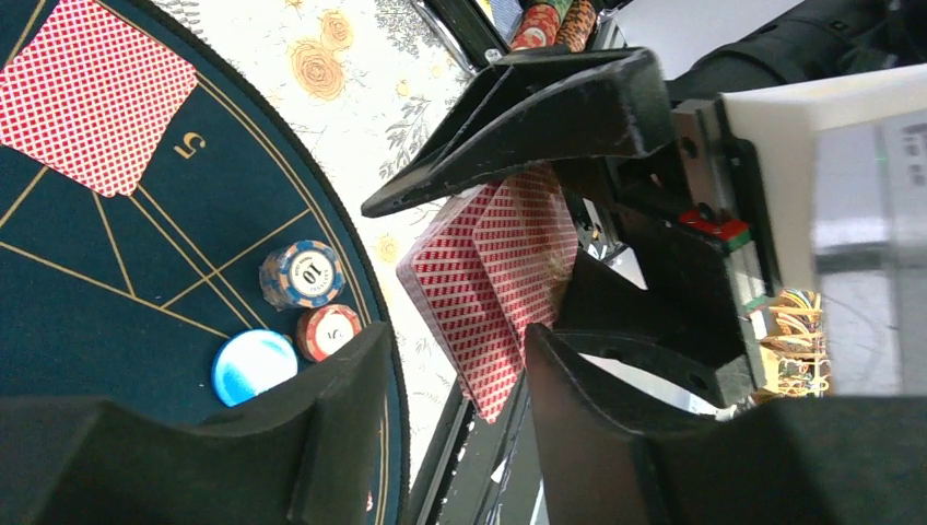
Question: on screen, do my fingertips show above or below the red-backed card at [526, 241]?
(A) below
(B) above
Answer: (A)

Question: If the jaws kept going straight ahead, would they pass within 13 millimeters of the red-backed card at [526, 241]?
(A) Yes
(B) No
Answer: (B)

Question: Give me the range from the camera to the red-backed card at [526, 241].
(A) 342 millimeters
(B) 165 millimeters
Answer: (B)

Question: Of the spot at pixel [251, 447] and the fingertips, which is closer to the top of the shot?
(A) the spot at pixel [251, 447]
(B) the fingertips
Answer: (B)

